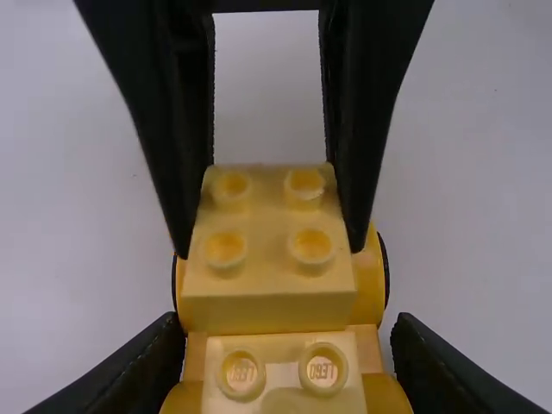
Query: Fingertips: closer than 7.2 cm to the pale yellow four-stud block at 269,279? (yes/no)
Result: Yes.
